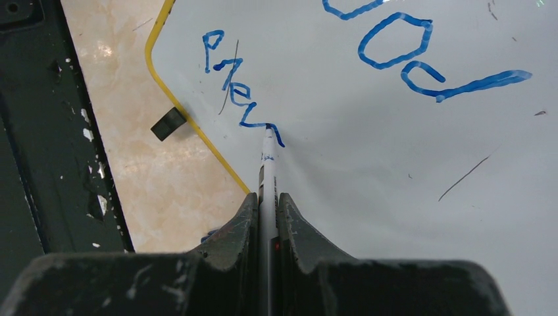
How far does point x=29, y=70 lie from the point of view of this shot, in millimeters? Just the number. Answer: 233
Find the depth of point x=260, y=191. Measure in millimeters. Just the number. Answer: 137
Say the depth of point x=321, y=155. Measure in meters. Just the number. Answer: 0.175
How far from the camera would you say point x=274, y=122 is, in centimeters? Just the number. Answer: 18.0
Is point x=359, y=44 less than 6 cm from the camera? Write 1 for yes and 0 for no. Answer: 0
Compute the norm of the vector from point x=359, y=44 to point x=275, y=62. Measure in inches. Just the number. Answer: 1.9
